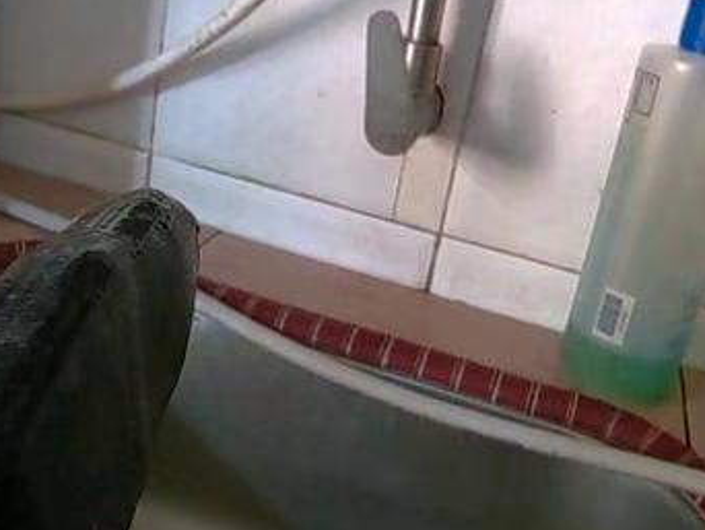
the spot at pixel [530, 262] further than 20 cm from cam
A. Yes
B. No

A

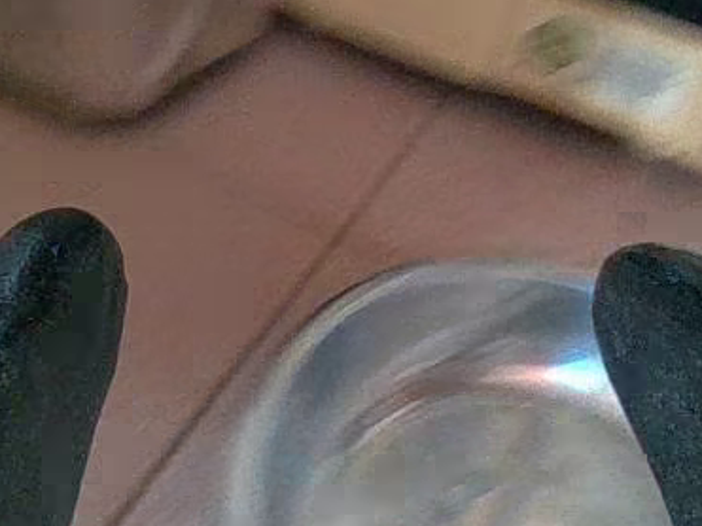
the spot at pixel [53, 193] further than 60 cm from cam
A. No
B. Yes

A

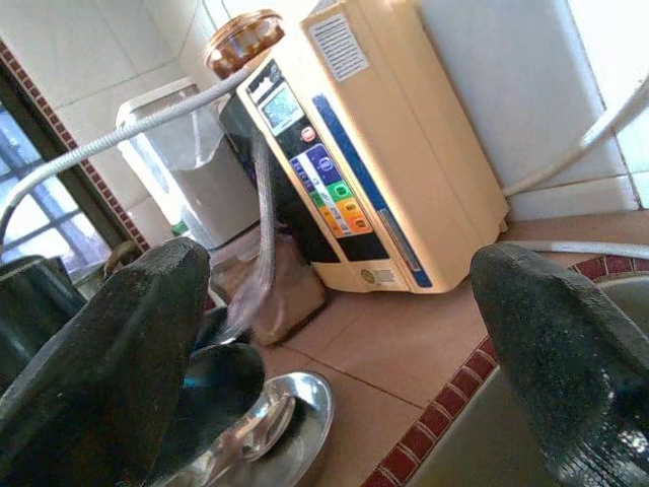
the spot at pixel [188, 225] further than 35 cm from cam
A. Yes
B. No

A

